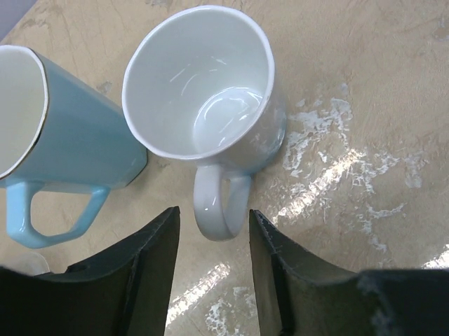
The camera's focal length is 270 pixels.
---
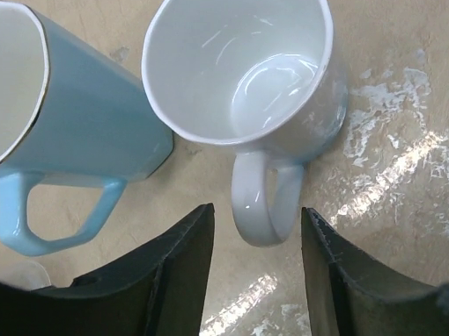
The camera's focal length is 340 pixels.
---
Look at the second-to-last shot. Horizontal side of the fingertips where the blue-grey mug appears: left
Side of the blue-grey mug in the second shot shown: left.
